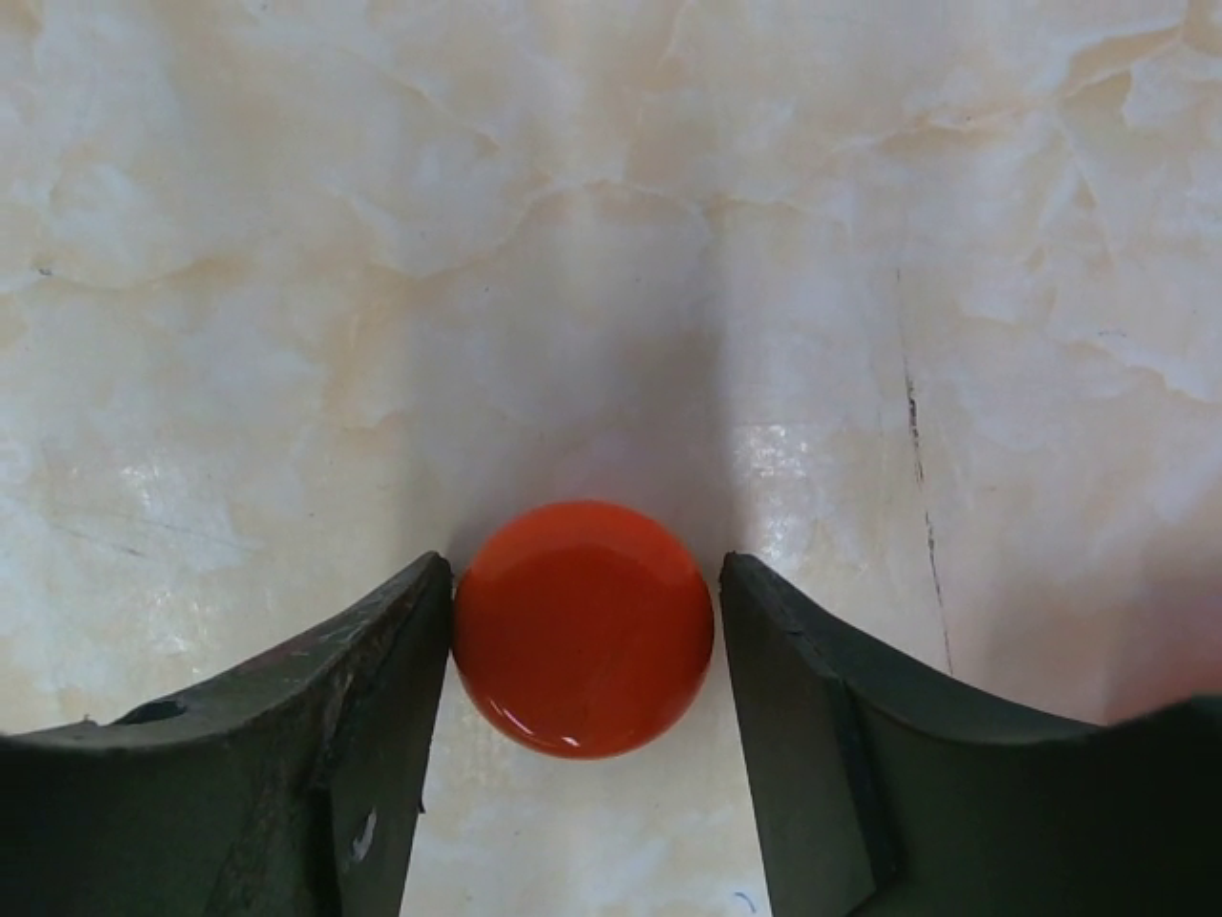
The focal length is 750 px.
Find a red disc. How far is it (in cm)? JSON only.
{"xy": [581, 627], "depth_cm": 13.1}
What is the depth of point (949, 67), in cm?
13.9
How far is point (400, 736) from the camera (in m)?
0.11
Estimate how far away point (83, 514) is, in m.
0.15
